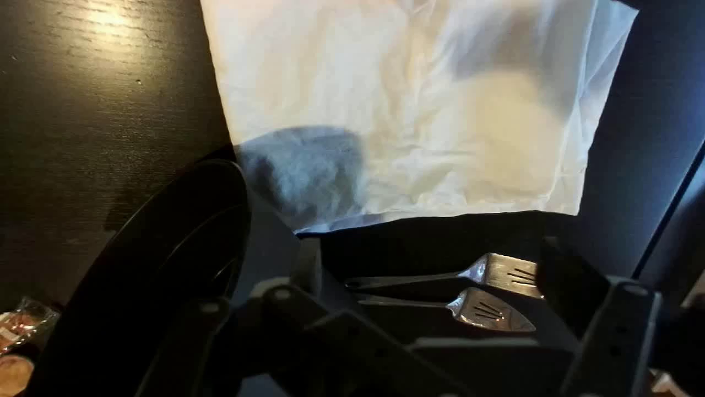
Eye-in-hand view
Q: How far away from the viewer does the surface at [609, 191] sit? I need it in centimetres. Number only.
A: 47.3
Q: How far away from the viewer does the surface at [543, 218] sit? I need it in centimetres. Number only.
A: 48.4
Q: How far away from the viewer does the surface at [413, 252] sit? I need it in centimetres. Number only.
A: 49.4
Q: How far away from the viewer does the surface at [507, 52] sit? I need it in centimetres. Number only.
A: 36.8
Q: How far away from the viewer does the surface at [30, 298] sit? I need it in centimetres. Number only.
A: 46.8
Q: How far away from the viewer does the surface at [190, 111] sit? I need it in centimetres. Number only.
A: 37.9
